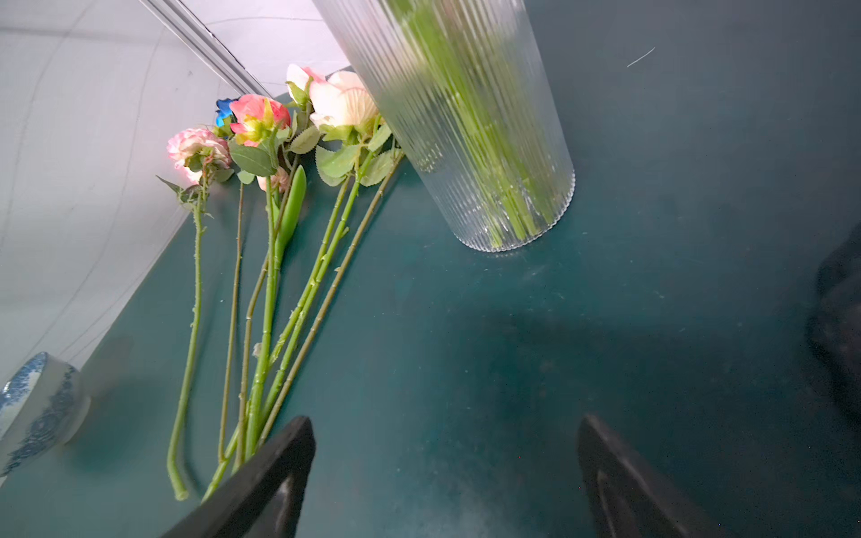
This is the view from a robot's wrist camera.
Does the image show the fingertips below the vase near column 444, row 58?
yes
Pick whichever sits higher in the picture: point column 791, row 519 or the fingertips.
the fingertips
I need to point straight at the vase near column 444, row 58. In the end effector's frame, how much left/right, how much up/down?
right by 0.1 cm, up by 10.3 cm
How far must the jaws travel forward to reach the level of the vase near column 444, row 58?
8.5 cm
